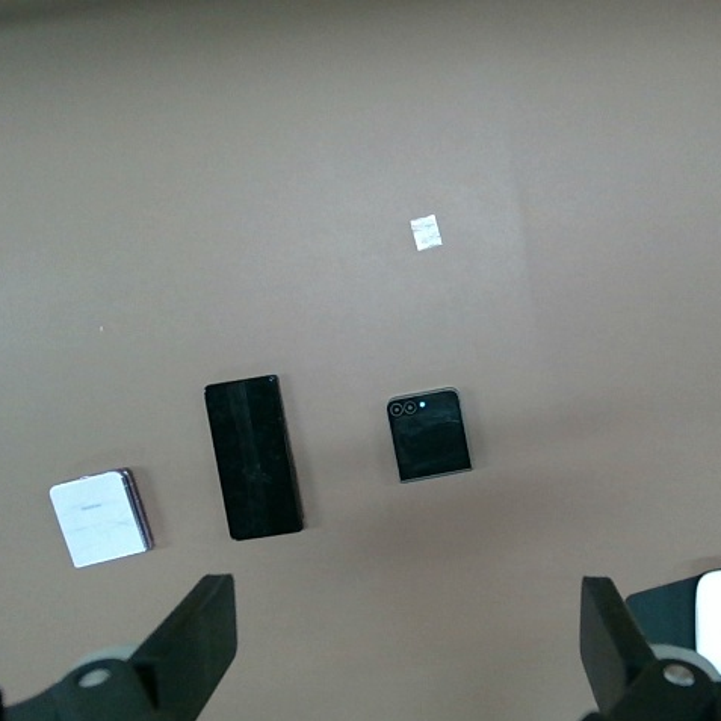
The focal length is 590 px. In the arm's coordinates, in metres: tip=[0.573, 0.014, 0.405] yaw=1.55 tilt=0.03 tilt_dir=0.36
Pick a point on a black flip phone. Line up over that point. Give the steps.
Black flip phone: pixel (245, 408)
Where the gripper would land: (430, 382)
Gap right in the picture ≈ -0.181 m
Gap up in the picture ≈ -0.021 m
Picture right, in the arm's axes = (cos(yaw), sin(yaw)) = (cos(1.55), sin(1.55)) = (0.021, 1.000)
Picture up, in the arm's axes = (-sin(yaw), cos(yaw)) = (-1.000, 0.021)
Move = gap right · picture right + gap up · picture up = -0.181 · (0.021, 1.000) + (-0.021) · (-1.000, 0.021) = (0.017, -0.181) m
Target = tip + move = (0.573, 0.014) + (0.017, -0.181) = (0.590, -0.167) m
Distance to move = √(0.017² + (-0.181)²) = 0.182 m
Lined up before the move (within 0.02 m)? 0.182 ≥ 0.02, so no
